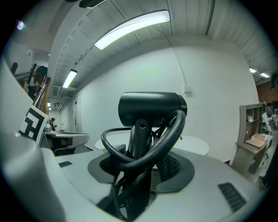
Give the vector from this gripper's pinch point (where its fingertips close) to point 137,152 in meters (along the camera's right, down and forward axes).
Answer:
(0.004, 0.007, -0.021)

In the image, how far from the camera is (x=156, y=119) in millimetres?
104

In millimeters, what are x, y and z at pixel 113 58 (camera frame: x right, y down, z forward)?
(-629, -1301, 1294)

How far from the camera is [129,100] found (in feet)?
0.35

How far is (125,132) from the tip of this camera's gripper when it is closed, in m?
1.09

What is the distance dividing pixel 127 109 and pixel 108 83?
4.958 feet

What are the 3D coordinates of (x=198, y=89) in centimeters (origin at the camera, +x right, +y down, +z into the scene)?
(82.7, -29.5, 70.3)

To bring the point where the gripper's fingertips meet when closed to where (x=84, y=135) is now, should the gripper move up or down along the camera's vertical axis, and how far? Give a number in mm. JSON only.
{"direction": "down", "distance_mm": 22}

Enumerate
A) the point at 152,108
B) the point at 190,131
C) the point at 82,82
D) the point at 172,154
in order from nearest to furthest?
the point at 172,154 → the point at 152,108 → the point at 190,131 → the point at 82,82

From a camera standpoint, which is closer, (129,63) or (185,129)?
(185,129)

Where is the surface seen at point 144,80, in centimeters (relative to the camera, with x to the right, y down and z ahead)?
(7.1, -50.1, 100.8)

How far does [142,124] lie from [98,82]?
6.291ft

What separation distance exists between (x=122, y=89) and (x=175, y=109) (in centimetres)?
118.9

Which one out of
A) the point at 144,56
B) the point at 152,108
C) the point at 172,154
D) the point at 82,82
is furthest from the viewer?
the point at 82,82

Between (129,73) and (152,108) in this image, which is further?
(129,73)

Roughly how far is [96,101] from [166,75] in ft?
5.34

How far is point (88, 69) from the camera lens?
146.2 cm

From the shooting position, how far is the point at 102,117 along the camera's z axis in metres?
1.36

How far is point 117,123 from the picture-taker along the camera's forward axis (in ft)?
3.93

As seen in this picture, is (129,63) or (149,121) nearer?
(149,121)

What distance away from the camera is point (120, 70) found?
1.20 metres

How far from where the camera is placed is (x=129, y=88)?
1.10 metres

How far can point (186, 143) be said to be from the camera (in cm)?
53.3

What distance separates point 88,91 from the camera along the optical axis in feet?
5.37

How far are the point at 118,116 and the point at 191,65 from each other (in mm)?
1493

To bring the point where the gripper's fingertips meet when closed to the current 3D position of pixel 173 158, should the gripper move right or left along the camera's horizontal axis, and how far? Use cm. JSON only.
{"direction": "right", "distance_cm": 4.4}

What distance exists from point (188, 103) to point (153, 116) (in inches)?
36.54
